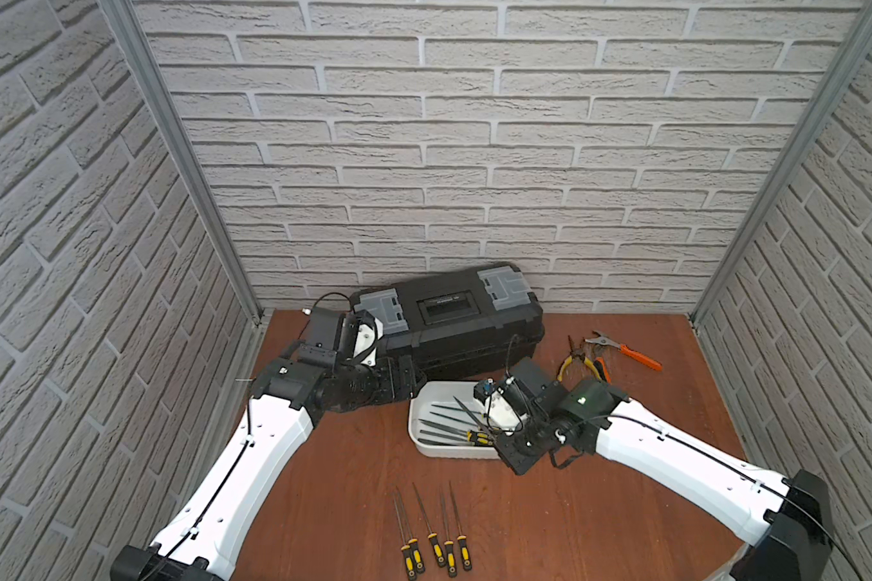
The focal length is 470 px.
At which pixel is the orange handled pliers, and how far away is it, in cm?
(598, 341), 116.1 cm
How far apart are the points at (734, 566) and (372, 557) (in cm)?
58.5
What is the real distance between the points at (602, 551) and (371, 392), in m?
0.528
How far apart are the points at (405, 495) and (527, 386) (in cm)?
43.7
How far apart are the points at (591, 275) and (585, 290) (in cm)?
4.4
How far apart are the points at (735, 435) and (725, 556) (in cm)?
27.6
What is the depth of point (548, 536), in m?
0.870
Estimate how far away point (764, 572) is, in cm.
44.6
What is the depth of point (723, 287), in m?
1.156
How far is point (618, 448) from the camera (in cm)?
52.1
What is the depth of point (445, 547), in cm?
85.0
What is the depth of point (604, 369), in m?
1.104
